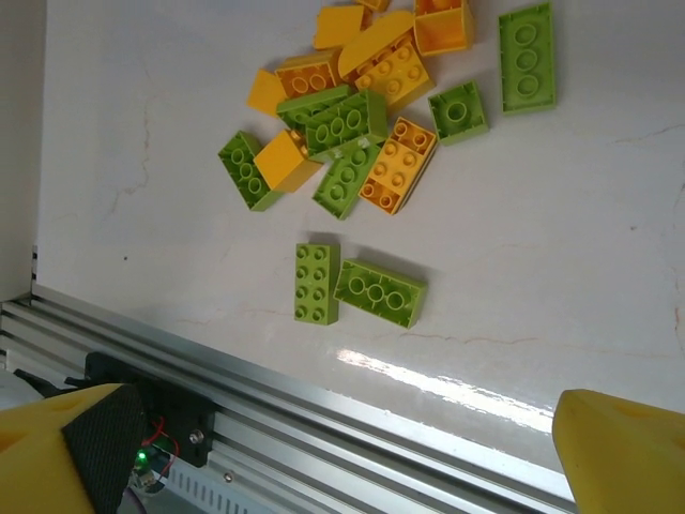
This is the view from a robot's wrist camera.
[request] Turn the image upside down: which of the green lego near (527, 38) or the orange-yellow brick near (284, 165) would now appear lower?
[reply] The green lego
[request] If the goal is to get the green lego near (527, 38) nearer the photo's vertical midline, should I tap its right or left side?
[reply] Right
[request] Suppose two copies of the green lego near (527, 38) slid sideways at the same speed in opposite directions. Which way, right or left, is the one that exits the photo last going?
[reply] Left
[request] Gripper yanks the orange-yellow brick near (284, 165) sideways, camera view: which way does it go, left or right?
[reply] Right
